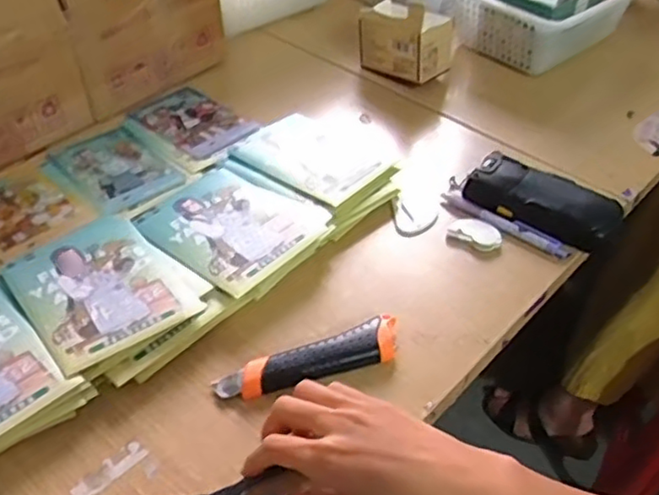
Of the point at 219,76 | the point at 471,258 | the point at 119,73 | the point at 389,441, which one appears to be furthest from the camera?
the point at 219,76

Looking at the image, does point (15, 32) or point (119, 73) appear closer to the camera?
point (15, 32)

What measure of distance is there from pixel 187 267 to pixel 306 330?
112mm

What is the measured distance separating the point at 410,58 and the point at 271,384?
477 mm

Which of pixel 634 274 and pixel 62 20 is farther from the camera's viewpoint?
pixel 634 274

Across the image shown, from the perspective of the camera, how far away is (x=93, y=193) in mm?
671

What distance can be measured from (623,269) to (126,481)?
0.88m

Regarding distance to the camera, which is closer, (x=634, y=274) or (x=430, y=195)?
(x=430, y=195)

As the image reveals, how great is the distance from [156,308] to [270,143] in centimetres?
24.0

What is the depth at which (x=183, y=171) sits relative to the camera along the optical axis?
69.7 centimetres

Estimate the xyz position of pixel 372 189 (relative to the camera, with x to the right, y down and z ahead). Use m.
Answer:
(0.043, -0.057, 0.658)

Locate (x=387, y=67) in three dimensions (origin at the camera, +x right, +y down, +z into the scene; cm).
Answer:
(7.4, -22.5, 83.9)

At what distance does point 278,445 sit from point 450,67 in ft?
2.05

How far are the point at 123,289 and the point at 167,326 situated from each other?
0.165 feet

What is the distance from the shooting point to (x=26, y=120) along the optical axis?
70.2cm

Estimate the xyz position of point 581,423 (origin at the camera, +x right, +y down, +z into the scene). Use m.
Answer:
(0.485, 0.338, 1.210)

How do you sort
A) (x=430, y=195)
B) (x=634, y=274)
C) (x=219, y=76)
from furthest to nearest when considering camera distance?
(x=634, y=274) → (x=219, y=76) → (x=430, y=195)

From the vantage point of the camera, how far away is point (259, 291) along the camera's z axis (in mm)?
547

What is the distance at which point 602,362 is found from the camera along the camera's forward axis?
107.5 centimetres

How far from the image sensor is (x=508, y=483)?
0.37 meters

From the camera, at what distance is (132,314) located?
0.52 metres

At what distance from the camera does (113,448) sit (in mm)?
470

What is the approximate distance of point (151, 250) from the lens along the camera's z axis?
573 millimetres
